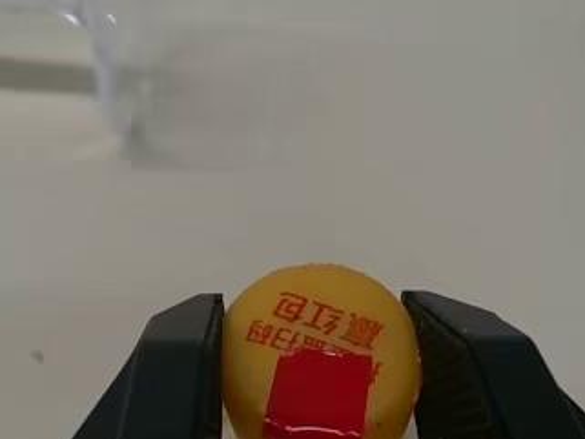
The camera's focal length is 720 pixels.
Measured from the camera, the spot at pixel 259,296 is 9 centimetres away.
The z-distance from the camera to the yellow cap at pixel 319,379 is 8 centimetres.
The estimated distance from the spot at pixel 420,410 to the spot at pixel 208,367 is 3 centimetres.
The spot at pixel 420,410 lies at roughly 9 centimetres from the camera.
